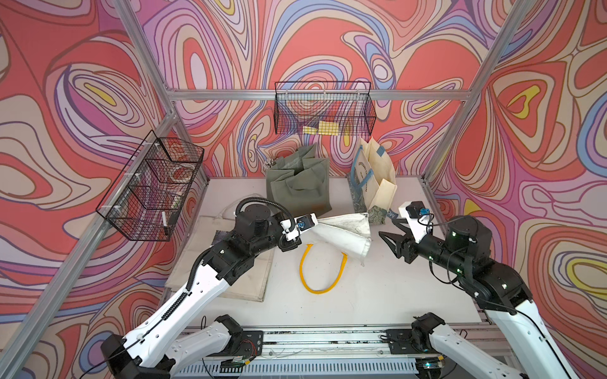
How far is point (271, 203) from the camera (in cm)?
45.6
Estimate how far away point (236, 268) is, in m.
0.474
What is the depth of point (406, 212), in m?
0.523
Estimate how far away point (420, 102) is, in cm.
96.0
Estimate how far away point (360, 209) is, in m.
1.070
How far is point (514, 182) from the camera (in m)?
0.741
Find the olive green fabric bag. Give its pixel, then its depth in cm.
(297, 180), 84.3 cm
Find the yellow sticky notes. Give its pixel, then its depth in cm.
(328, 127), 93.6 cm
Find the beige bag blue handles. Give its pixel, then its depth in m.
(372, 184), 0.921 m
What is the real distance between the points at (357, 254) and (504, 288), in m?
0.332
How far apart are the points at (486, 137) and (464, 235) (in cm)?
63.5
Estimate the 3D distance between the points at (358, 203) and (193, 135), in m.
0.827
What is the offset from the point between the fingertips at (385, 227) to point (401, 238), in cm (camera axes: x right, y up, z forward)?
0.7, -1.7, -8.7
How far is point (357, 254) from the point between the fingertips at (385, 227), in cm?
11.6
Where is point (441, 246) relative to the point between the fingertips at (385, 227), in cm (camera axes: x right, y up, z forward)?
8.5, -2.9, -11.4
